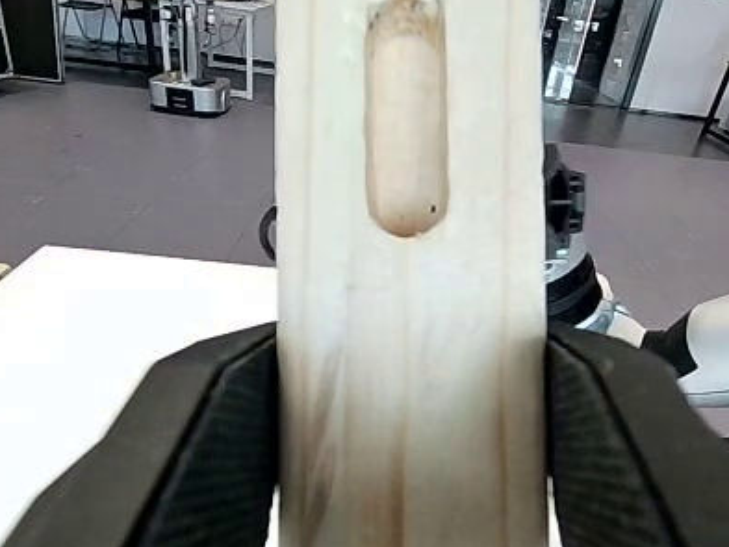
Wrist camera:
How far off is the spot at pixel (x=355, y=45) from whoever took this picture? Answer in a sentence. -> The estimated depth of the spot at pixel (x=355, y=45) from the camera is 3 in.
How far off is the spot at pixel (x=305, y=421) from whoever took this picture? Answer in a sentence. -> The estimated depth of the spot at pixel (x=305, y=421) from the camera is 3 in.
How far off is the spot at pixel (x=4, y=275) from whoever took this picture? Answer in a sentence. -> The estimated depth of the spot at pixel (x=4, y=275) from the camera is 29 in.
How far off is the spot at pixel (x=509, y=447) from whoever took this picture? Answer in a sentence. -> The estimated depth of the spot at pixel (x=509, y=447) from the camera is 3 in.
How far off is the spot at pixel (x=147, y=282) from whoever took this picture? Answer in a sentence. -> The estimated depth of the spot at pixel (x=147, y=282) from the camera is 29 in.
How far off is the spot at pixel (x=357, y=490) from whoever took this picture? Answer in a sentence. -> The estimated depth of the spot at pixel (x=357, y=490) from the camera is 3 in.
